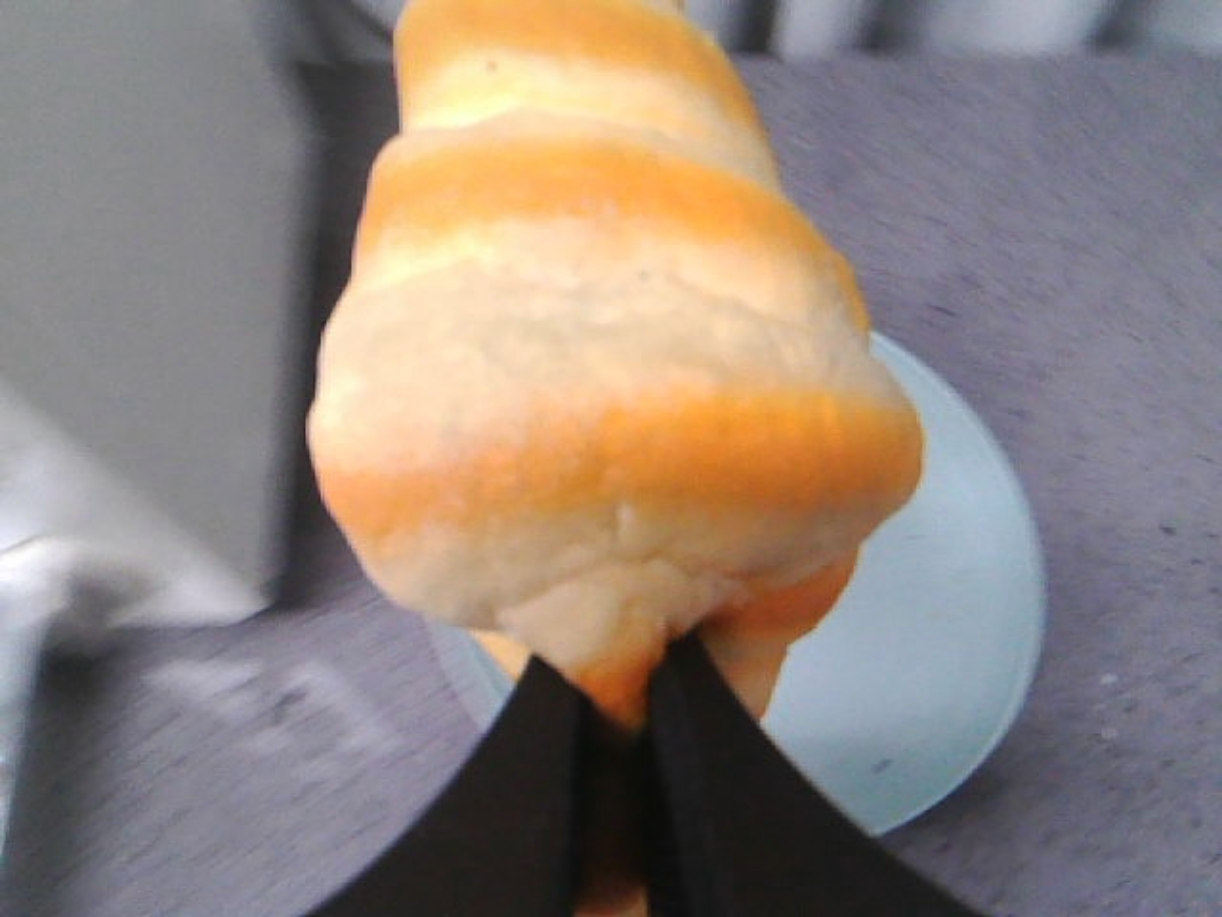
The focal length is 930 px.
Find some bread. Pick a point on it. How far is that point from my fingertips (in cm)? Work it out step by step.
Where the fingertips would meet: at (624, 692), depth: about 11.7 cm
Bread: at (608, 421), depth: about 9.8 cm
Forward = object depth - fingertip depth = 9.8 - 11.7 = -1.9 cm
Right of the fingertips: about -0.2 cm
Down from the fingertips: about -3.4 cm
Straight-line distance = sqrt(forward^2 + right^2 + down^2) = sqrt((-1.9)^2 + (-0.2)^2 + (-3.4)^2) = 3.9 cm
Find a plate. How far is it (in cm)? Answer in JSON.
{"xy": [902, 692], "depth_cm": 30.9}
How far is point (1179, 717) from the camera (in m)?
0.316
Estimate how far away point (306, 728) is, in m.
0.308
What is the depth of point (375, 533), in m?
0.101
